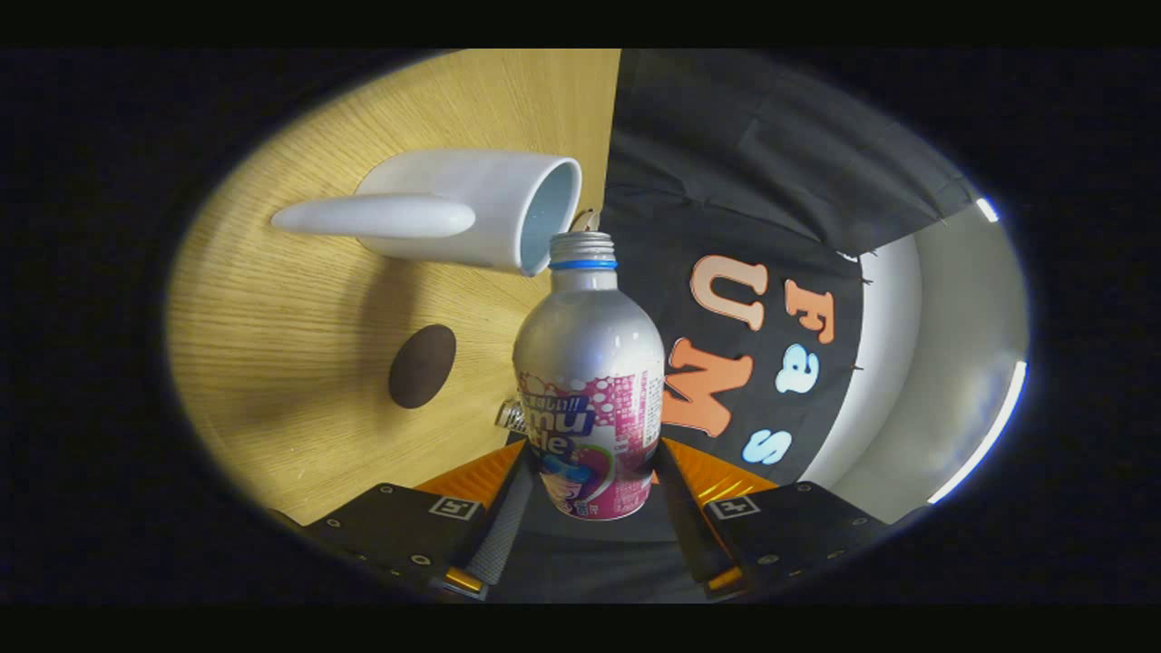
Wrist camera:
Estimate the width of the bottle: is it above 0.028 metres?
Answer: yes
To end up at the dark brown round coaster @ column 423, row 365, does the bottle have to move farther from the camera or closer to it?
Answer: farther
